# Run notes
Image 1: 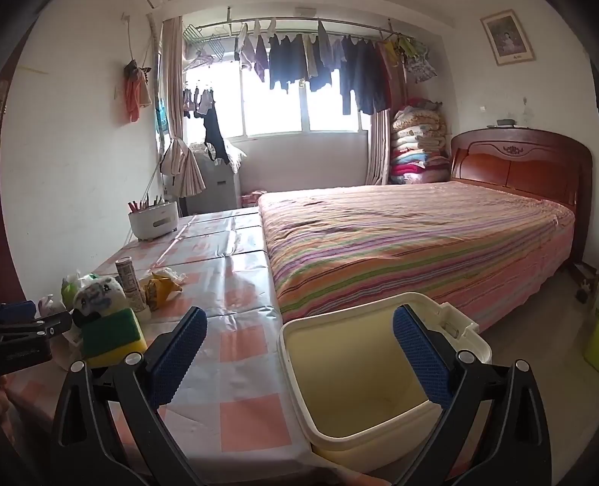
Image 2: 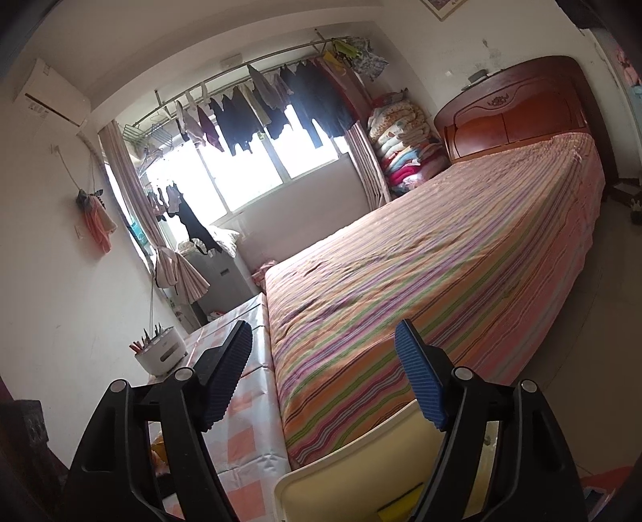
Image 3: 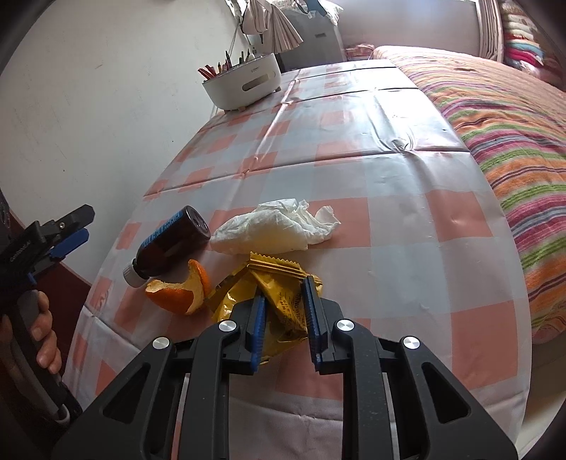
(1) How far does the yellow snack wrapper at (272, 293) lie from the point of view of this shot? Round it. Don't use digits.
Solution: Four inches
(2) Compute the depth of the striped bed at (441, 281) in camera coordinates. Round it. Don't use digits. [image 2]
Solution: Seventeen inches
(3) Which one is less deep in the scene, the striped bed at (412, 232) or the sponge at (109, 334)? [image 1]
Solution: The sponge
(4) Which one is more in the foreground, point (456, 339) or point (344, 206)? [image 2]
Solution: Point (456, 339)
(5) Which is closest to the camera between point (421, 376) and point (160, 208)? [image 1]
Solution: Point (421, 376)
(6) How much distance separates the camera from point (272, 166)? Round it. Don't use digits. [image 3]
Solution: Eleven inches
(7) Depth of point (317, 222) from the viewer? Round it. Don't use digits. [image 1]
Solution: Twenty-nine inches
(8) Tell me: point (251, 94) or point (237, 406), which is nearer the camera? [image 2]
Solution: Point (237, 406)
